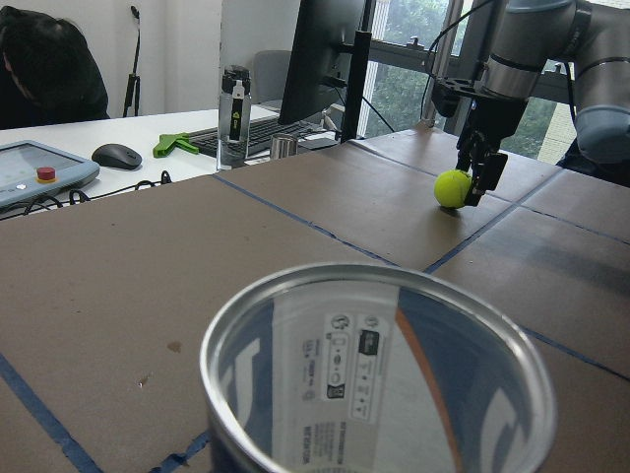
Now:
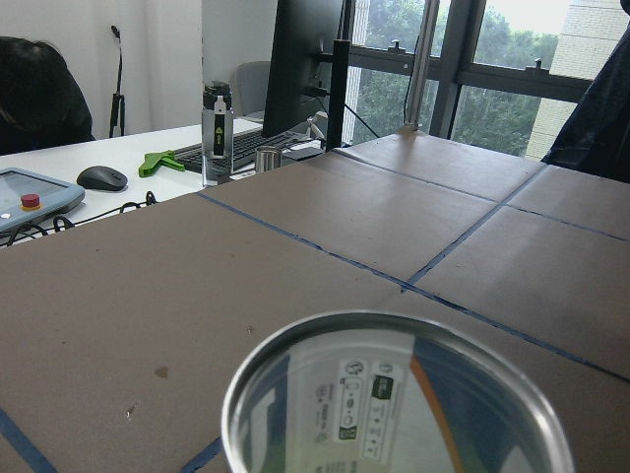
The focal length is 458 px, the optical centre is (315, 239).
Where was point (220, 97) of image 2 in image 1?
[239, 81]
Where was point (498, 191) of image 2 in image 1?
[513, 192]
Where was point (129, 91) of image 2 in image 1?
[145, 72]
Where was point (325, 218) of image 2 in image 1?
[339, 207]
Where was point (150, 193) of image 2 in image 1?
[165, 173]
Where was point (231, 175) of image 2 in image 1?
[246, 161]
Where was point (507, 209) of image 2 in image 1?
[522, 210]
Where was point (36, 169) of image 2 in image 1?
[52, 143]
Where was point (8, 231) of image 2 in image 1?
[24, 201]
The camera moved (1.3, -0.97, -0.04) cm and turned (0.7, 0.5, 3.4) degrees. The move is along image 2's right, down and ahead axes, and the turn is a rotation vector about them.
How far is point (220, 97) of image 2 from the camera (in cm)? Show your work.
In image 1: (239, 81)
Lens distortion: small
Without the rotation = (239, 81) rotated by (-0.7, -0.5, -3.4) degrees = (226, 92)
Shift in x = 226 − 220 = 6 px, too small to triangulate
Depth ≈ 95.1 cm
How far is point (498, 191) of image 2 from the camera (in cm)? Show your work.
In image 1: (513, 192)
Lens distortion: small
Without the rotation = (513, 192) rotated by (-0.7, -0.5, -3.4) degrees = (505, 186)
Shift in x = 505 − 498 = 7 px, too small to triangulate
Depth ≈ 91.8 cm
